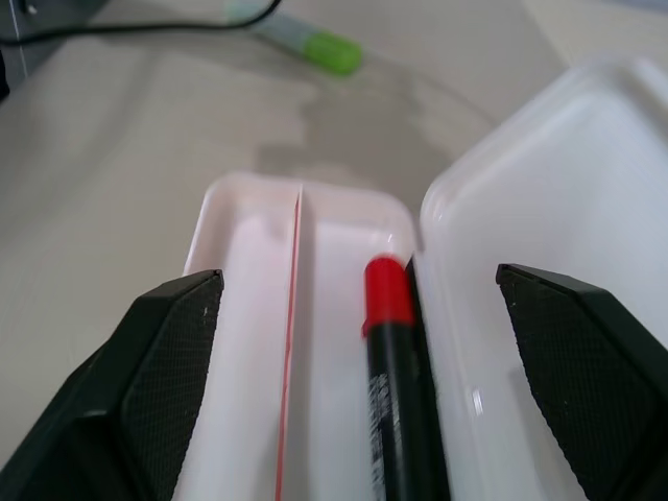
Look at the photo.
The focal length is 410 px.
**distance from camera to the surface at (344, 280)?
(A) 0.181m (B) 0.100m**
(A) 0.181m

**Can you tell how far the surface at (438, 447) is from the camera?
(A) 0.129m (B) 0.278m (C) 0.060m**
(A) 0.129m

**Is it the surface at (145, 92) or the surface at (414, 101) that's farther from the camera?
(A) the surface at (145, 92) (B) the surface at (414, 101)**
(B) the surface at (414, 101)

